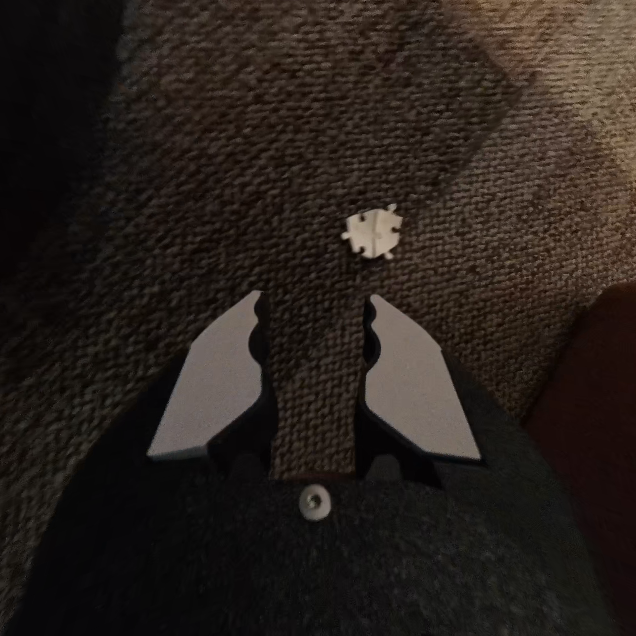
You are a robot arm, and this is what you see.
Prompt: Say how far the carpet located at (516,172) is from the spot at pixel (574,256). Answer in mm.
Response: About 100 mm

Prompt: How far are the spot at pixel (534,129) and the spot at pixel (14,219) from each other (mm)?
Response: About 426 mm

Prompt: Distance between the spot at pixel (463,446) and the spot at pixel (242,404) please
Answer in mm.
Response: About 55 mm

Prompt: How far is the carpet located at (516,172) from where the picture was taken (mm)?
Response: About 251 mm

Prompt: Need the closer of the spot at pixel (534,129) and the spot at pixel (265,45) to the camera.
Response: The spot at pixel (265,45)

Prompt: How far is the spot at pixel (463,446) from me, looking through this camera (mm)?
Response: About 62 mm

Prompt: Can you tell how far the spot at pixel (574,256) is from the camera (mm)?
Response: About 259 mm

